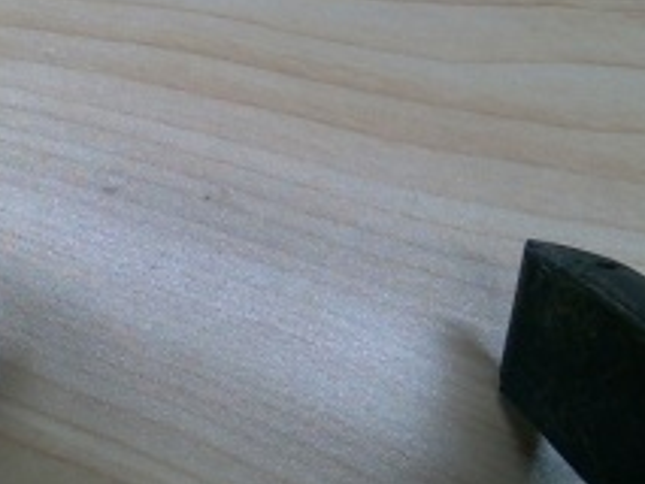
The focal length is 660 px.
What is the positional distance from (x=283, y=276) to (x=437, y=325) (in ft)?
0.08

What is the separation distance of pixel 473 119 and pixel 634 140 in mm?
30

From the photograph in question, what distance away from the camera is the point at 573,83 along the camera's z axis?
141 millimetres

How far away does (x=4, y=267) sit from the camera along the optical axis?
0.332ft

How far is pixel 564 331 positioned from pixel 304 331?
0.124 feet

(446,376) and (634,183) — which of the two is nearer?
(446,376)

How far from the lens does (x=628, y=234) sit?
12.6 cm

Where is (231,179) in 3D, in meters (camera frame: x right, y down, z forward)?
(-0.016, -0.011, 0.117)

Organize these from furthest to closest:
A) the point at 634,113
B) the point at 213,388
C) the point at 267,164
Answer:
the point at 634,113
the point at 267,164
the point at 213,388

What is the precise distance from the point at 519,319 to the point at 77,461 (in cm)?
6.4

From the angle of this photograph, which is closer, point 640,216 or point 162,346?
point 162,346

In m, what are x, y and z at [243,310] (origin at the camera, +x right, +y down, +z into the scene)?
(-0.013, 0.011, 0.106)

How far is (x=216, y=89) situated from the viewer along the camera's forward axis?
0.414ft

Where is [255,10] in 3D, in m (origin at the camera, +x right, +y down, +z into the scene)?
(-0.014, -0.048, 0.138)

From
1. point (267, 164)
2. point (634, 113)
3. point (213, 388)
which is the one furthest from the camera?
point (634, 113)

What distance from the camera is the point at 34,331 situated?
97 millimetres

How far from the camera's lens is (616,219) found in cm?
12.7

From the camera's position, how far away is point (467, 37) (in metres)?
0.14

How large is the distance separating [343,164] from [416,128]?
0.055ft

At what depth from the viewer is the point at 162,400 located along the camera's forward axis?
0.10 meters

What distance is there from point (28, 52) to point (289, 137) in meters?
0.06

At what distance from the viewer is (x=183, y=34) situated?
13.1 cm
